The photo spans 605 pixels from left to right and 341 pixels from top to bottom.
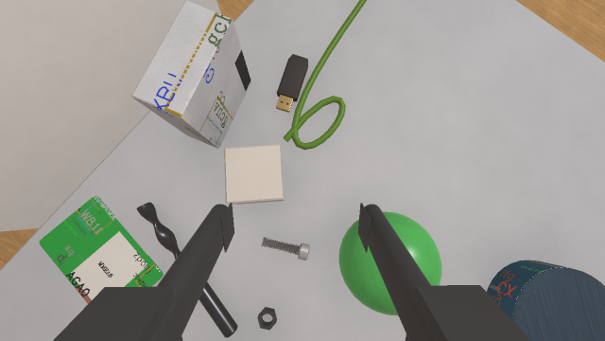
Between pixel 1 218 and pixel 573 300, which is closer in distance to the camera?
pixel 573 300

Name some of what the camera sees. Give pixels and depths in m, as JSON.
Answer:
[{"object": "box", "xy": [197, 75], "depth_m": 0.141}, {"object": "block", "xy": [253, 174], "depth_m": 0.172}, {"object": "ball", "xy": [367, 272], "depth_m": 0.147}, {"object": "bolt", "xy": [288, 247], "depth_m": 0.196}, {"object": "plug", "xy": [291, 81], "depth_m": 0.215}, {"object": "nut", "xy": [263, 322], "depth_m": 0.191}]

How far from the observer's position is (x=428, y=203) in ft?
0.705

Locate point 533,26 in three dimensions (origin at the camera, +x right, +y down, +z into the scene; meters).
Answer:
(0.229, -0.142, 0.246)

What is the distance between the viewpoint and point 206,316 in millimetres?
193

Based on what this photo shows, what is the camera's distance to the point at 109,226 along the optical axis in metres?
0.198

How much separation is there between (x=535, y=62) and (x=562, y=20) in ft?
4.223

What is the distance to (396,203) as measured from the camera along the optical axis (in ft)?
0.701

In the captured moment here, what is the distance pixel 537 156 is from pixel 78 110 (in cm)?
78.1

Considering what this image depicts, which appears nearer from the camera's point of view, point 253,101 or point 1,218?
point 253,101

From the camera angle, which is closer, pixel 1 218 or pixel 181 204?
pixel 181 204

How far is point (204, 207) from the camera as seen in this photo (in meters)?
0.205

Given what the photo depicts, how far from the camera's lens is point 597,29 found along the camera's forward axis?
1.042 metres

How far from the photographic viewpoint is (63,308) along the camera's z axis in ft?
0.619

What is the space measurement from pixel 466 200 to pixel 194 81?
9.09 inches

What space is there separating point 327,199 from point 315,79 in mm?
107

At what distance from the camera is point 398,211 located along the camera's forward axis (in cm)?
21.3

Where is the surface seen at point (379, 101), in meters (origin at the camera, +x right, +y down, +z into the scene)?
(0.070, -0.062, 0.226)
